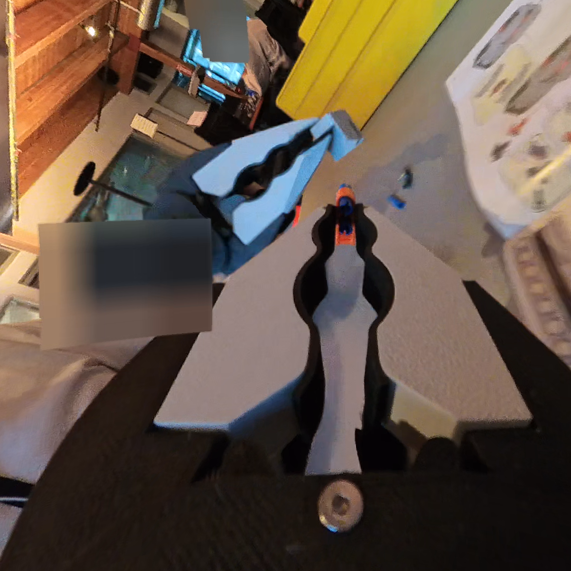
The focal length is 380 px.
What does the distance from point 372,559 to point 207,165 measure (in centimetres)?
27.2

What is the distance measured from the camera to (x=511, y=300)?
0.510 ft

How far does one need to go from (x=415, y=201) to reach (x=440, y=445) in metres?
0.228

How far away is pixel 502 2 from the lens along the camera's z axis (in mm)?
235

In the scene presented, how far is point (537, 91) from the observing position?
0.157 m

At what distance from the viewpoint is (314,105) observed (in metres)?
0.402

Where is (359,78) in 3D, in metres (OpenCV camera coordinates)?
(0.080, -0.220, 0.371)

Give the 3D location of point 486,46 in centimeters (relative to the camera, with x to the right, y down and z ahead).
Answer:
(14.2, -17.0, 23.2)

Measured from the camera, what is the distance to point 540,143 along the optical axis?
145 millimetres

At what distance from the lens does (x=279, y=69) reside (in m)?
3.188

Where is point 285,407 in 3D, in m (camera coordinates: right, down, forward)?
(0.001, 0.021, 0.073)

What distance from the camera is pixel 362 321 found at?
0.275 metres

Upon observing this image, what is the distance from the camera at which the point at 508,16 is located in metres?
0.219

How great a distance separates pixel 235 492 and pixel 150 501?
0.043 ft

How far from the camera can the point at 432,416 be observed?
0.065 meters
